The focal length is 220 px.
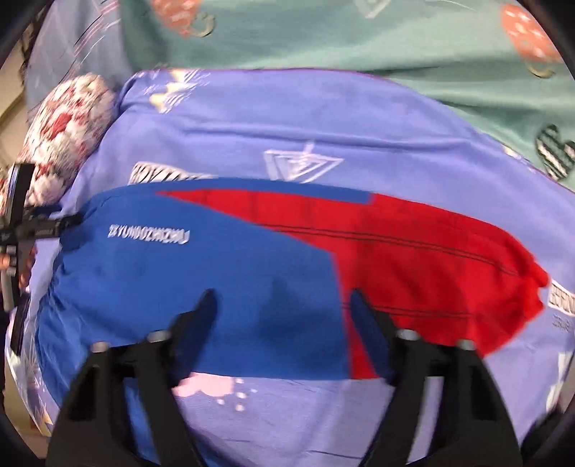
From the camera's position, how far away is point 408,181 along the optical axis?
217mm

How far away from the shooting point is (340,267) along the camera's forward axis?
0.180 metres

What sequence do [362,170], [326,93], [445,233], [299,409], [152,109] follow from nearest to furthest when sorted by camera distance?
[299,409] → [445,233] → [362,170] → [326,93] → [152,109]

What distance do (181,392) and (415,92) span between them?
486mm

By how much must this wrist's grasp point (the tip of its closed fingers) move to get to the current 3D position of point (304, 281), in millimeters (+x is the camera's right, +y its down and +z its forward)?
(14, 0, 47)

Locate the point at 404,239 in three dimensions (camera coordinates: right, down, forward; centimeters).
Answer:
(10.8, 0.3, 18.2)

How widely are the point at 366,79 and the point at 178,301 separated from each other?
376 mm

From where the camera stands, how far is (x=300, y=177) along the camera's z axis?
23.6 centimetres

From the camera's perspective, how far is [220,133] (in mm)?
280

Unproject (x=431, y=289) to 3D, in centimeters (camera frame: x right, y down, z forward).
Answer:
(13.0, 4.8, 16.3)

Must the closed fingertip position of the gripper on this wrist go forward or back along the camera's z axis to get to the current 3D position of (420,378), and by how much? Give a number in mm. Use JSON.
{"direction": "back", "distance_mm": 75}

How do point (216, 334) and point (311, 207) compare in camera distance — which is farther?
point (311, 207)

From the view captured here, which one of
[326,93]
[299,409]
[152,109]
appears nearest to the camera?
[299,409]

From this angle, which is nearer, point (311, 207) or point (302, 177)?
point (311, 207)

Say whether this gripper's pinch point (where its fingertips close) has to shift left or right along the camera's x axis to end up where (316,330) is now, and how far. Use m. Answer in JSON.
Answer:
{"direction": "right", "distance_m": 0.023}

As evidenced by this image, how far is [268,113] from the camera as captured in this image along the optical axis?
278mm

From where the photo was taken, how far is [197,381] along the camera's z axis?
0.542 ft

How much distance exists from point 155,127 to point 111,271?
0.843ft

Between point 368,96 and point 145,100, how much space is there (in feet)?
1.424

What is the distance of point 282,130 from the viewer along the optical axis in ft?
0.844

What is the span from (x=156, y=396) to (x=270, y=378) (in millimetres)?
134

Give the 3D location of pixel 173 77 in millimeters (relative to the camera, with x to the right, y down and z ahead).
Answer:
(-239, -338, 337)

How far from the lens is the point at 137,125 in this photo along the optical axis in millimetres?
317

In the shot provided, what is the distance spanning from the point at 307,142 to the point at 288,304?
0.627 ft

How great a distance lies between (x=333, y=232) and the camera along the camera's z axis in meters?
0.190

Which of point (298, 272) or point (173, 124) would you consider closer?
point (298, 272)

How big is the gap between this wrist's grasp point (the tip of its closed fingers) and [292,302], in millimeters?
44
